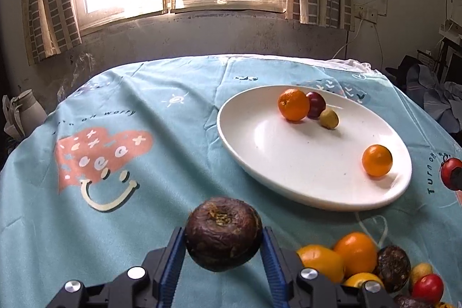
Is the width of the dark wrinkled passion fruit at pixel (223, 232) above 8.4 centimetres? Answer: nope
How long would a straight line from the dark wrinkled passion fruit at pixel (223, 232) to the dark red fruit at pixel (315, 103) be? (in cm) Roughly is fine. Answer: 27 centimetres
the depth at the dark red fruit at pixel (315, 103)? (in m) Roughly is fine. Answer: 0.29 metres
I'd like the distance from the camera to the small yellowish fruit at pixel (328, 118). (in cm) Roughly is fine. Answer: 28 centimetres
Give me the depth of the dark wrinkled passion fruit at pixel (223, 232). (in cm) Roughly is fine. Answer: 11 centimetres
